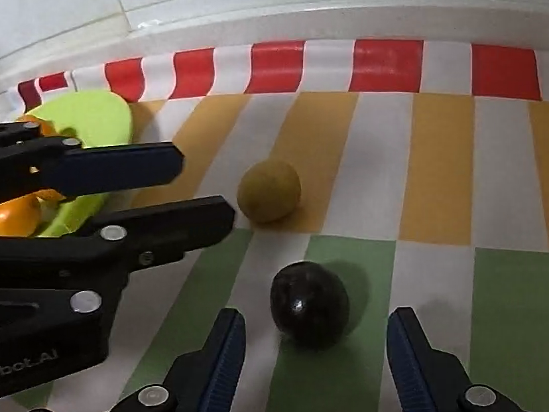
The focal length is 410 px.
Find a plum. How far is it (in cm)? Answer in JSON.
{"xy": [308, 301], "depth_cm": 12.9}
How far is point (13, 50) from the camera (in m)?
0.317
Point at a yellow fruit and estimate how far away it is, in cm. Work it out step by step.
Location: (270, 192)
Edges: (252, 166), (285, 219)
Span in pixels = sqrt((285 - 252)^2 + (219 - 166)^2) = 62 px
Real span ≈ 2.7 cm
Depth = focal length * real span / span in pixels = 410 * 2.7 / 62 = 17.9 cm
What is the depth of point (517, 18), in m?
0.209
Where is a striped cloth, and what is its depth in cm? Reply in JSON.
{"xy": [509, 316], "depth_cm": 13.4}
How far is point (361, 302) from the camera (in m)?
0.150
